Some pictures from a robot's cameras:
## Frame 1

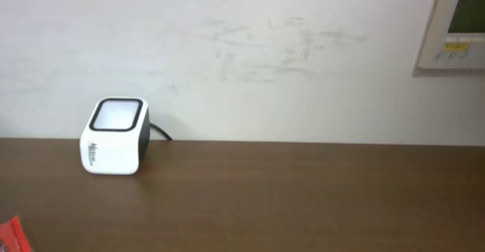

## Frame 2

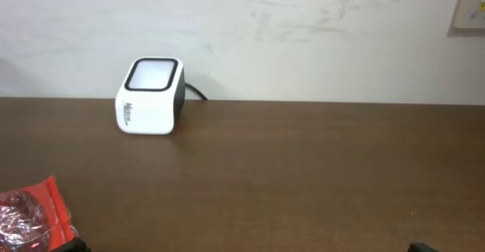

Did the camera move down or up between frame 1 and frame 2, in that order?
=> down
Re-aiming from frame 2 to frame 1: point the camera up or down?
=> up
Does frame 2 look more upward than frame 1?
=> no
